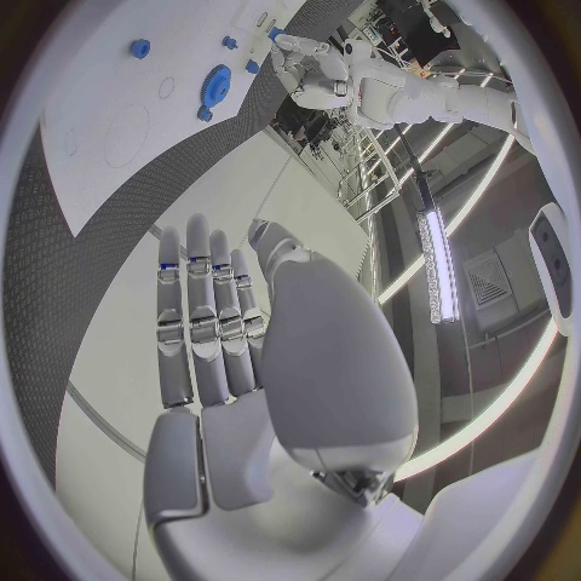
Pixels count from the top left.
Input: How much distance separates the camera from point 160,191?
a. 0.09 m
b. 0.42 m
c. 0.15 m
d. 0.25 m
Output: d.
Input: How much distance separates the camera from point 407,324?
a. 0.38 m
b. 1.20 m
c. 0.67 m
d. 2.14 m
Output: d.
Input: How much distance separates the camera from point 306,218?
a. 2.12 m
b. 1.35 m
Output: b.
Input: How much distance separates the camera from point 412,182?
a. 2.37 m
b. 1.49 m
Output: a.
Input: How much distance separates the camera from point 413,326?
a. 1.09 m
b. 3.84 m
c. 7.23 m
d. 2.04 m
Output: d.
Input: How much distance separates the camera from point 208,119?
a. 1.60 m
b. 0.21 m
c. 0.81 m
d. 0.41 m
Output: b.
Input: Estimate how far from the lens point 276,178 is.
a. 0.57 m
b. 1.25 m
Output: b.
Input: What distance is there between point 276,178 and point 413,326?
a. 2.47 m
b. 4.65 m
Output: a.
